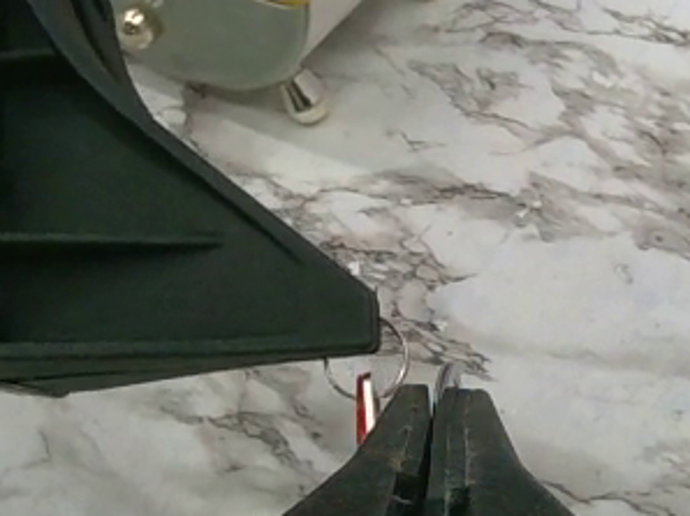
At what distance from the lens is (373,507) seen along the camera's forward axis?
92mm

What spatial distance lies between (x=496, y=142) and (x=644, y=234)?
99 mm

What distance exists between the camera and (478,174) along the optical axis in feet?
1.540

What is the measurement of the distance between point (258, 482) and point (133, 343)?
216 mm

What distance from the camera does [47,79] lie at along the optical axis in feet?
0.642

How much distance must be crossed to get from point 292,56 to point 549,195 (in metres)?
0.144

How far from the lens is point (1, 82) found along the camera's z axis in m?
0.196

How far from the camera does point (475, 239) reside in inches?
17.41

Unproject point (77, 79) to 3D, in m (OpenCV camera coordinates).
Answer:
(-0.053, -0.036, 0.195)

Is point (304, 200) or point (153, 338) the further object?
point (304, 200)

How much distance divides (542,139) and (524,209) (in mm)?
50

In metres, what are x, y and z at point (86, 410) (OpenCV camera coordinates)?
(-0.113, 0.068, 0.424)

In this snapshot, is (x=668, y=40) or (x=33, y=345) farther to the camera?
(x=668, y=40)

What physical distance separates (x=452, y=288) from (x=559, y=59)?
0.172 metres

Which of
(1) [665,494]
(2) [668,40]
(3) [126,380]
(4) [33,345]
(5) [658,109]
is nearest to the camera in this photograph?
(4) [33,345]

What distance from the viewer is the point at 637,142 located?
46.3 cm

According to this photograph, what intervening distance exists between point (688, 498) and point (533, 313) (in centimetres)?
10.9

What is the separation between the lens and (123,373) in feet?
0.648

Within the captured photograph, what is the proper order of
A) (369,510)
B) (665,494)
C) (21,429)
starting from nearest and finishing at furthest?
(369,510)
(665,494)
(21,429)

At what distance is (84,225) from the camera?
0.190m

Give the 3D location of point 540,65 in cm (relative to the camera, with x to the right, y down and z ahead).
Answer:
(11.2, -11.0, 51.4)

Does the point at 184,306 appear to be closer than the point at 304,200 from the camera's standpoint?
Yes

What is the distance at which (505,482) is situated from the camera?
98 mm
